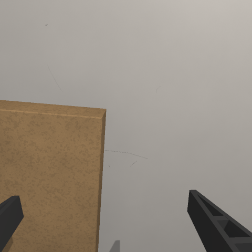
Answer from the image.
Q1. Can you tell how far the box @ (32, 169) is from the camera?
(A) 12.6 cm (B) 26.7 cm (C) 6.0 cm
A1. A

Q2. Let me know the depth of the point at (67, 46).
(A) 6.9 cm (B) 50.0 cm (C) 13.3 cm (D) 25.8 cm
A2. C

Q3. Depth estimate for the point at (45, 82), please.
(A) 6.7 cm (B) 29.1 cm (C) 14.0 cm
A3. C

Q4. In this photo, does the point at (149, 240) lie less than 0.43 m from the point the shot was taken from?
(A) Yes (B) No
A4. A

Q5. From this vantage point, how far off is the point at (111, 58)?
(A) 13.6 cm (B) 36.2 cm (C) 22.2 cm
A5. A

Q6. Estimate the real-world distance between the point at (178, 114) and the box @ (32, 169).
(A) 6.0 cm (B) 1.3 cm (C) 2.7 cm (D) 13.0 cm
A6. D

